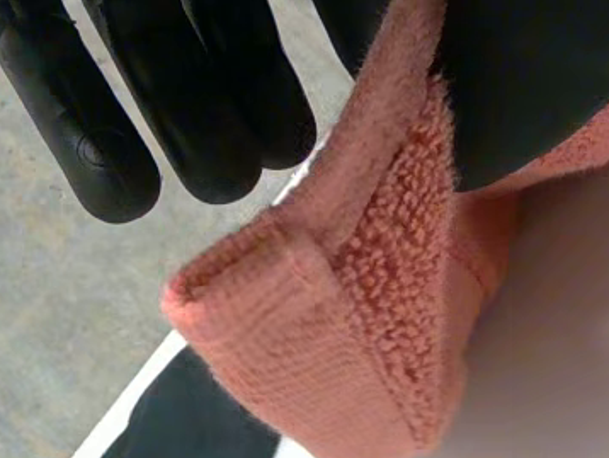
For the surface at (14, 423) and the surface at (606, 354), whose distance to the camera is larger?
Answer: surface at (14, 423)
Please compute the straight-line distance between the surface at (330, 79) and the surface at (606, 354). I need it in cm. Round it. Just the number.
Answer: 52
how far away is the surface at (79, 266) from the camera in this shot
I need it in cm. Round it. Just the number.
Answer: 63
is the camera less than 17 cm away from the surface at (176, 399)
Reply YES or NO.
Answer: NO.
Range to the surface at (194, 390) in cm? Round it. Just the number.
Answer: 35
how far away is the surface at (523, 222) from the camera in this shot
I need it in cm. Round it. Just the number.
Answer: 28
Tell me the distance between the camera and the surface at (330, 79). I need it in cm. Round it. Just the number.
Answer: 68
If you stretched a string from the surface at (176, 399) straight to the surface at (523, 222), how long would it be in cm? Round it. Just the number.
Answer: 20
